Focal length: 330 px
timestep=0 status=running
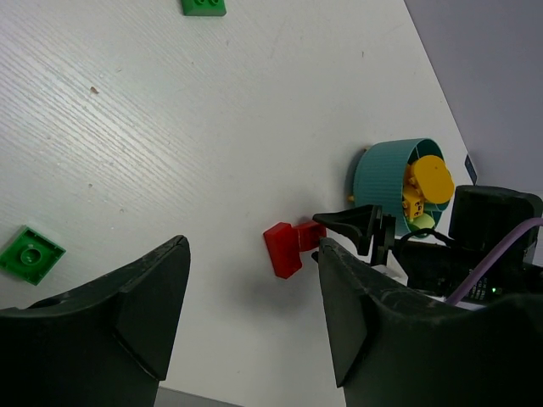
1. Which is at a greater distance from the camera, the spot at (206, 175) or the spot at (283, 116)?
I'd go with the spot at (283, 116).
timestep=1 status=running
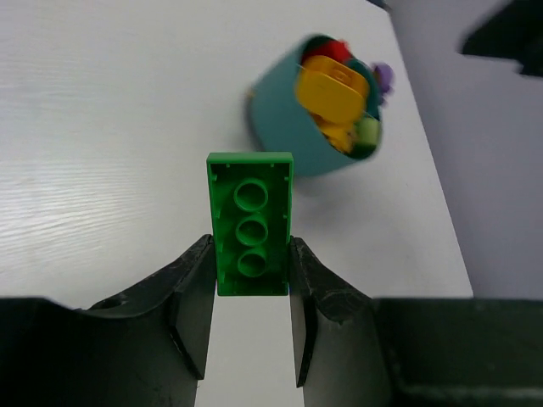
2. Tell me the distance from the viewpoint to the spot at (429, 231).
Its depth is about 643 millimeters.
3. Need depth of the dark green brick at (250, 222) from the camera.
Roughly 137 millimeters.
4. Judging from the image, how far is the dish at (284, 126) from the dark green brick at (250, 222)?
I get 237 millimeters.
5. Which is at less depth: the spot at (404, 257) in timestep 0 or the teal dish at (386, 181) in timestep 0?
It's the spot at (404, 257) in timestep 0.
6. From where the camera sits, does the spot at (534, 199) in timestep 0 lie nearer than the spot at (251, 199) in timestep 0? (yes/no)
yes
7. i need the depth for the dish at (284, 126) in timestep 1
Somewhere near 354 millimeters.
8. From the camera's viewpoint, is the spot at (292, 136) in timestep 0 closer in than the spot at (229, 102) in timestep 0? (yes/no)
no
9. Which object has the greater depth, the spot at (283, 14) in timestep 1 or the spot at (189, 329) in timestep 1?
the spot at (283, 14) in timestep 1
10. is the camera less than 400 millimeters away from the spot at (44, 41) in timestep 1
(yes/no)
yes
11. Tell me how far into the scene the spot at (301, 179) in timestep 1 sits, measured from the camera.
433 millimeters or so.
